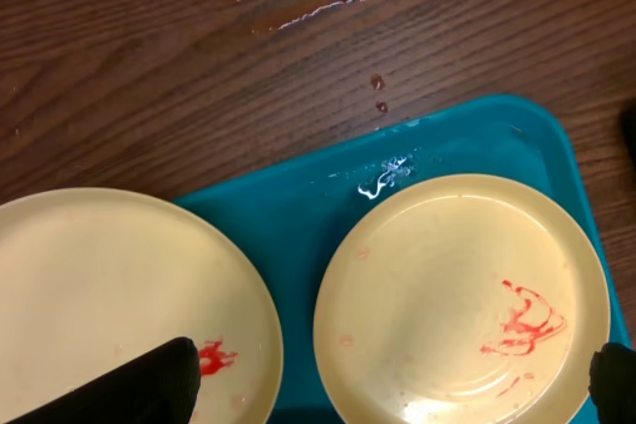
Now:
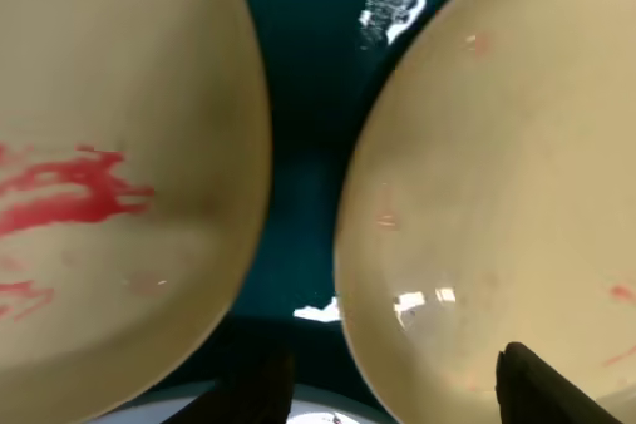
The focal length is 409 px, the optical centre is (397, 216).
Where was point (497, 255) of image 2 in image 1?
[407, 346]
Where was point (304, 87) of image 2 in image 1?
[292, 291]
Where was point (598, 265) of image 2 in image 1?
[466, 337]
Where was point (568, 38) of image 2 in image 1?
[402, 239]
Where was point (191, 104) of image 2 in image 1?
[247, 313]
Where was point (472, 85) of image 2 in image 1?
[365, 271]
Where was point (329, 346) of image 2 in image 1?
[333, 417]
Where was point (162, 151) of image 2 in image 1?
[238, 335]
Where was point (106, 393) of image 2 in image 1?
out of view
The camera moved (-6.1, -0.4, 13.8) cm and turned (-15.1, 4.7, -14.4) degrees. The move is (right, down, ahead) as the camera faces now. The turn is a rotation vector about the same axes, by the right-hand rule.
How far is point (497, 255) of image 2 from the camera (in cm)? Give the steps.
Match in image 1: (407, 346)
Lens distortion: small
Corrected for the turn = (407, 346) rotated by (15.1, -4.7, 14.4) degrees = (356, 230)
Disparity in x = 356 − 497 = -141 px
Pixels from centre = 356 − 397 = -41 px
Depth = (focal length × move right − pixels from centre × move ahead) / disparity = (409 × (-6.1) − (-41) × 13.8) / (-141) = (-2494.9 − (-565.8)) / (-141) = -1929.1 / (-141) = 13.7 cm
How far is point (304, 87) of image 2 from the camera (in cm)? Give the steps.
Match in image 1: (292, 291)
Lens distortion: small
Corrected for the turn = (292, 291) rotated by (15.1, -4.7, 14.4) degrees = (254, 151)
Disparity in y = 151 − 87 = 64 px
Pixels from centre = 151 − 216 = -65 px
Depth = (focal length × move down − pixels from centre × move ahead) / disparity = (409 × (-0.4) − (-65) × 13.8) / 64 = (-163.6 − (-897)) / 64 = 733.4 / 64 = 11.5 cm
